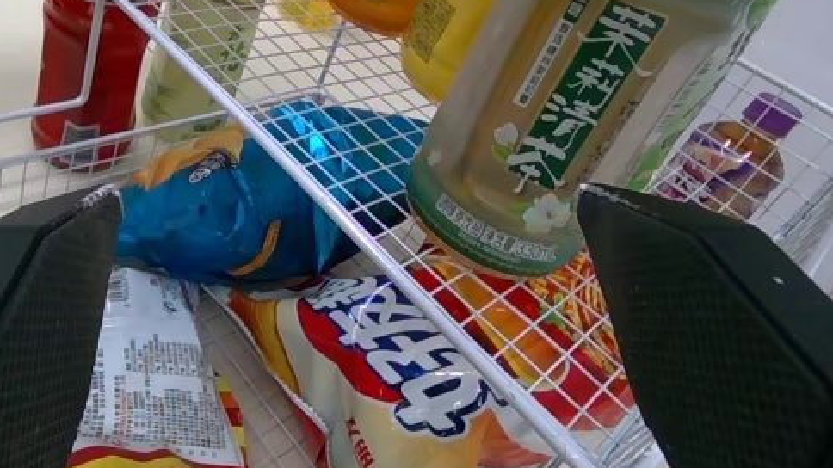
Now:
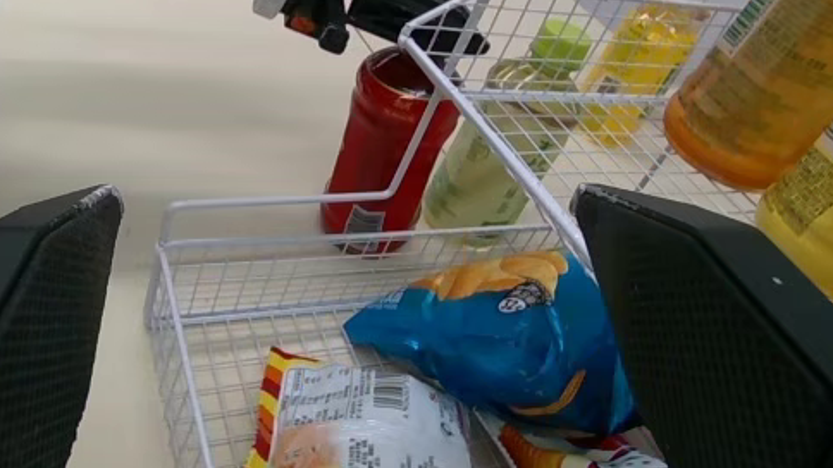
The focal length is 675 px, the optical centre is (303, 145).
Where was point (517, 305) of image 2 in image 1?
[203, 173]
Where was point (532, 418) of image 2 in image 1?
[249, 277]
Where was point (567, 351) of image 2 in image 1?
[257, 206]
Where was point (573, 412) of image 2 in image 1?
[280, 259]
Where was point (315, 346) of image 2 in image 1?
hidden
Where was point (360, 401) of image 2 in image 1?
hidden
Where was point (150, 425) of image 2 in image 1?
out of view
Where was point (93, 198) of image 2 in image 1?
on the gripper
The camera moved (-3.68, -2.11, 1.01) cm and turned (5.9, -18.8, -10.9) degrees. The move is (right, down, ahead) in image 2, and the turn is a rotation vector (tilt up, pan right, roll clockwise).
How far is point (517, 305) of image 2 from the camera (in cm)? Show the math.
In image 1: (203, 173)
Lens distortion: small
With the camera's turn undone = (203, 173) rotated by (-5.9, 18.8, 10.9) degrees = (415, 245)
Shift in x = 415 − 517 = -102 px
Pixels from centre = 415 − 303 = 112 px
Depth = (focal length × move right − pixels from centre × move ahead) ÷ shift = (675 × (-3.68) − 112 × 1.01) ÷ (-102) = (-2484 − 113.12) ÷ (-102) = -2597.12 ÷ (-102) = 25.5 cm
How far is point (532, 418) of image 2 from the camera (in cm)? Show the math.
In image 1: (249, 277)
Lens distortion: small
With the camera's turn undone = (249, 277) rotated by (-5.9, 18.8, 10.9) degrees = (442, 363)
Shift in x = 442 − 532 = -90 px
Pixels from centre = 442 − 303 = 139 px
Depth = (focal length × move right − pixels from centre × move ahead) ÷ shift = (675 × (-3.68) − 139 × 1.01) ÷ (-90) = (-2484 − 140.39) ÷ (-90) = -2624.39 ÷ (-90) = 29.2 cm
